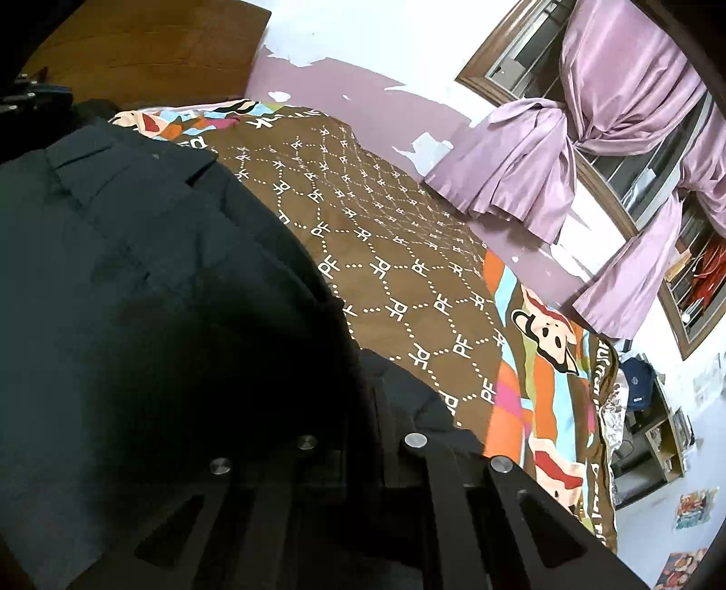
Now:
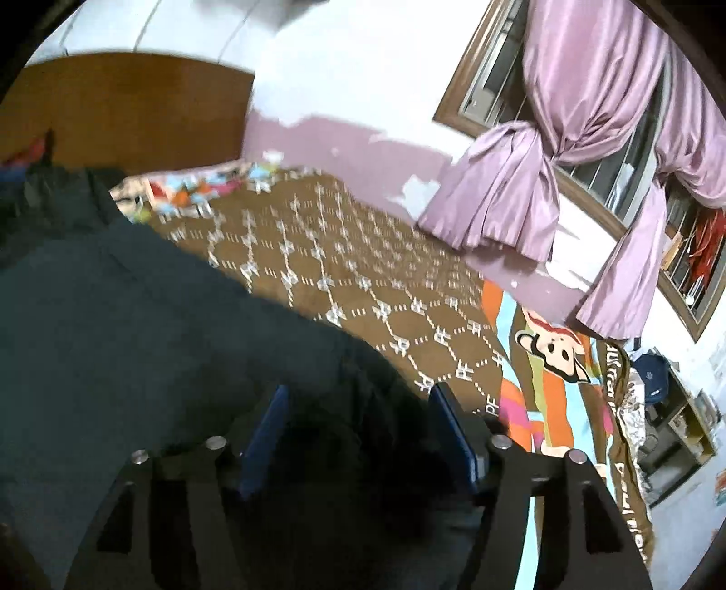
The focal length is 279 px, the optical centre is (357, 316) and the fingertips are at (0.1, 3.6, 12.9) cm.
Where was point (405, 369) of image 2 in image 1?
[399, 337]
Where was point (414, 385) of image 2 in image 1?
[406, 358]
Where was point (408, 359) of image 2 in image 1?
[404, 325]
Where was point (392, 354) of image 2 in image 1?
[387, 318]
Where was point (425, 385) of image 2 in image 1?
[421, 358]
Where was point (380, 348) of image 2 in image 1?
[374, 309]
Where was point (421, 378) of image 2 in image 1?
[416, 350]
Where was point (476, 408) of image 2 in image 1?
[472, 392]
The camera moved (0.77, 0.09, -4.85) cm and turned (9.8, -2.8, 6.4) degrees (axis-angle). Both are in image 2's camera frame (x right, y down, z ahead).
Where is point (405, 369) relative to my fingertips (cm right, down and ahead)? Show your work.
In image 1: (399, 337)
Lens distortion: small
With the camera's turn undone = (399, 337) rotated by (-9.8, 2.8, -6.4) degrees = (419, 381)
Shift in x = 419 - 405 = 14 px
Pixels from centre = 419 - 357 = 62 px
Depth = (focal length × move right - pixels from centre × move ahead) / shift = (279 × 0.77 - 62 × (-4.85)) / 14 = (214.83 - (-300.7)) / 14 = 515.53 / 14 = 36.8 cm
Right of the camera = (x - centre x) × depth / focal length = (405 - 357) × 36.8 / 279 = 6.3 cm
Down from the camera = (y - centre y) × depth / focal length = (369 - 316) × 36.8 / 279 = 7.0 cm
Offset = (right, down, depth) - fingertips = (6.3, 7.0, 36.8) - (0.1, 3.6, 12.9) = (6.2, 3.4, 23.9) cm
If I closed now, would that point be between the fingertips? no
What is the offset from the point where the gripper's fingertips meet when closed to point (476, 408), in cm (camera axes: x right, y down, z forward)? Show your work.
In image 1: (472, 392)
Lens distortion: too large to triangulate
Depth ≈ 33.1 cm
Right of the camera ≈ 15.7 cm
Down from the camera ≈ 12.1 cm
Offset = (right, down, depth) - fingertips = (15.7, 12.1, 33.1) - (0.1, 3.6, 12.9) = (15.6, 8.5, 20.2) cm
If I closed now, would that point be between the fingertips? no
